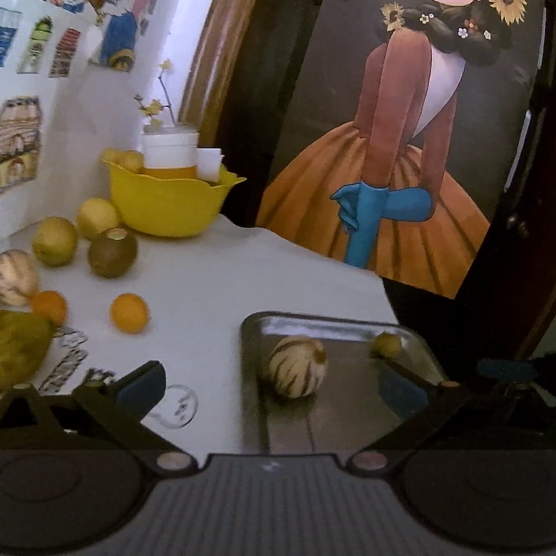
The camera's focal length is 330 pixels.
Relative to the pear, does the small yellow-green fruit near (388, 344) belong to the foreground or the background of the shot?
the background
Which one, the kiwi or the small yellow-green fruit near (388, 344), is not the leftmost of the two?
the small yellow-green fruit
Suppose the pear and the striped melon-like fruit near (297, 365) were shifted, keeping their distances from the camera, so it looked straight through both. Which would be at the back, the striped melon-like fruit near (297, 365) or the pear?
the striped melon-like fruit
